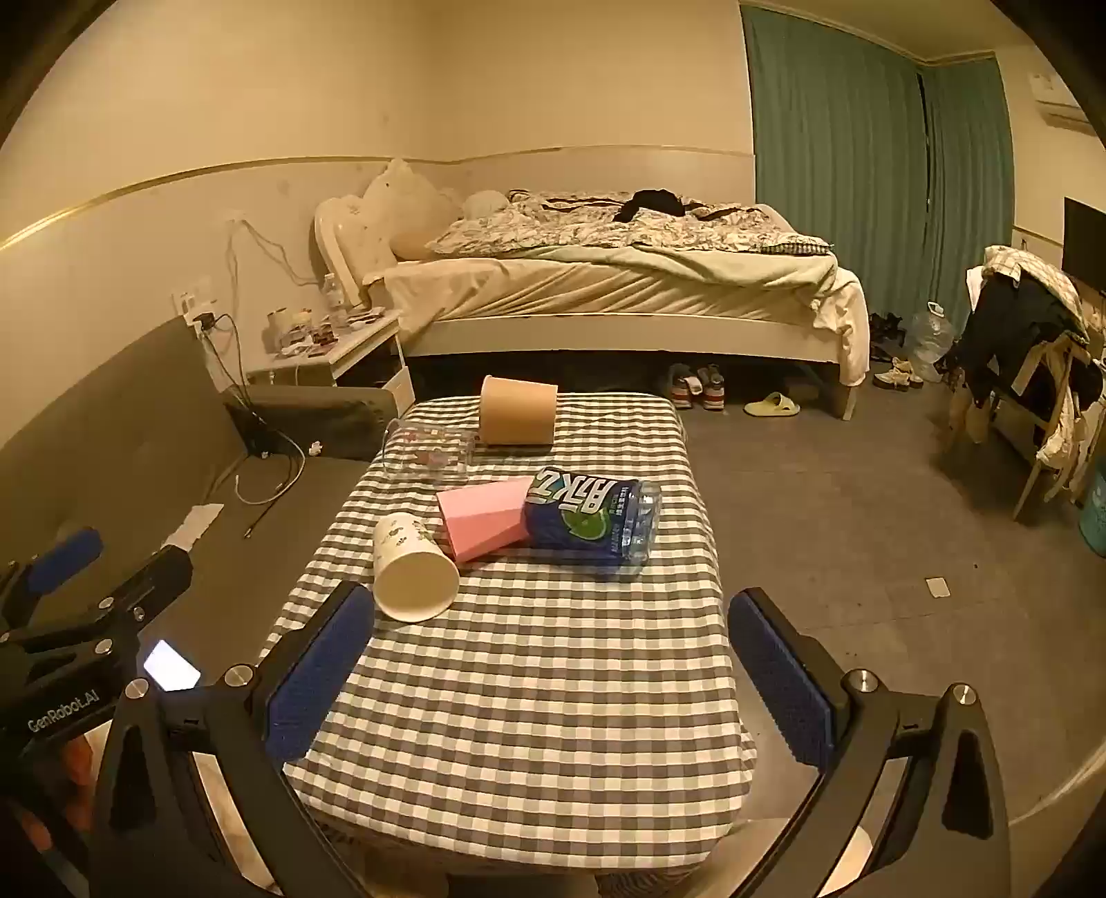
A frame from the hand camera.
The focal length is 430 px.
Estimate the pink box at 482,516's real width, not how big it looks in the image. [cm] Roughly is fine. Digits only.

7

depth from camera for the pink box at 482,516
[cm] Roughly is fine. Digits only.

36

Based on this photo, what's the distance between the white paper cup at 416,581 and the pink box at 482,516 (cm)? Roughly is fine. Digits only.

8

